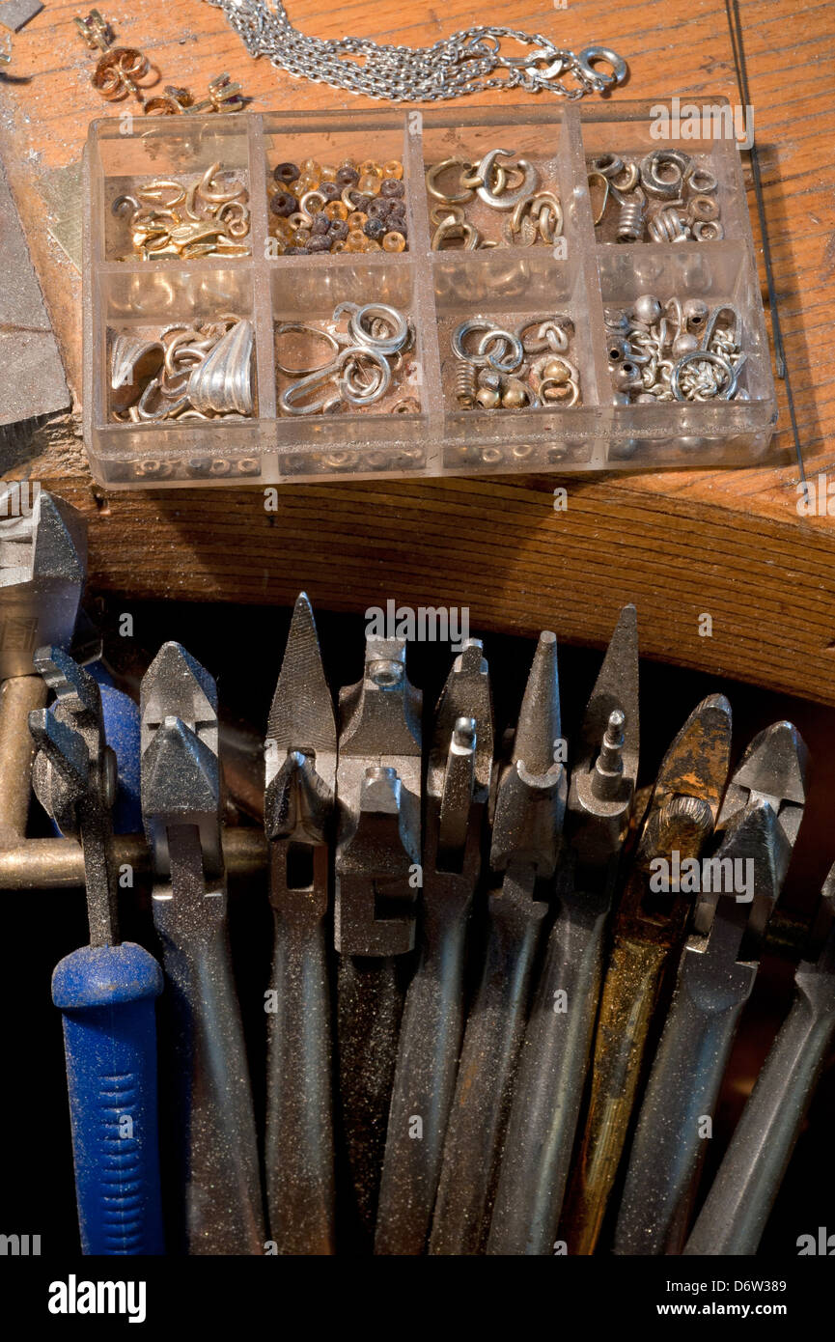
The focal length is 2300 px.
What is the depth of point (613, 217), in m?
0.444
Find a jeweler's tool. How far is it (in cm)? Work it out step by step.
Location: (302, 946)
Edge pixels: (297, 1252), (302, 592)
Span in the image = sqrt((302 - 297)^2 + (1252 - 592)^2) = 660 px
Actual span ≈ 11.5 cm
Distance from the camera = focal length * actual span / span in the image = 2300 * 11.5 / 660 = 40.1 cm
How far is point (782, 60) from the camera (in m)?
0.464
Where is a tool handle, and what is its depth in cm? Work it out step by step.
Location: (487, 1071)
Edge pixels: (454, 1253), (526, 867)
Span in the image = sqrt((526 - 454)^2 + (1253 - 867)^2) = 393 px
Actual span ≈ 6.9 cm
Distance from the camera = focal length * actual span / span in the image = 2300 * 6.9 / 393 = 40.4 cm
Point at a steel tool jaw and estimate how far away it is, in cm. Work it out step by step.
Location: (377, 807)
Edge pixels: (372, 954), (383, 640)
Span in the image = sqrt((383 - 372)^2 + (954 - 640)^2) = 314 px
Actual span ≈ 5.3 cm
Distance from the camera = focal length * actual span / span in the image = 2300 * 5.3 / 314 = 38.8 cm
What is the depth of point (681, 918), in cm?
40.2
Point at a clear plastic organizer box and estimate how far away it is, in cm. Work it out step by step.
Location: (405, 288)
Edge pixels: (83, 303), (760, 298)
Span in the image = sqrt((760 - 83)^2 + (303 - 298)^2) = 677 px
Actual span ≈ 12.6 cm
Distance from the camera = focal length * actual span / span in the image = 2300 * 12.6 / 677 = 42.8 cm
